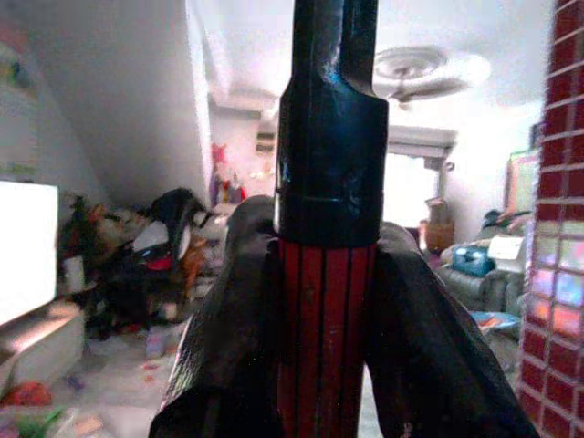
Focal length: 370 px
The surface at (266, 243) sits 8.0 centimetres from the camera.
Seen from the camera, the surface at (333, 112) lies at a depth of 6.6 centimetres.
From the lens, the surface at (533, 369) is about 56.5 centimetres away.
